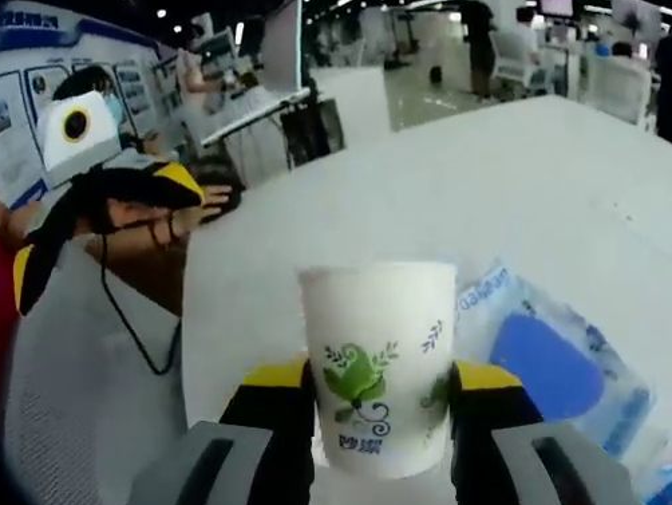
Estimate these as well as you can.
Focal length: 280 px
- viewer distance to the blue package at (x=553, y=371): 156 millimetres
- depth to the white paper cup at (x=375, y=358): 85 millimetres
- measured depth of the spot at pixel (x=316, y=332): 97 millimetres
- depth to the spot at pixel (x=485, y=181): 384 millimetres
- the white table at (x=479, y=190) z distance from camera: 369 millimetres
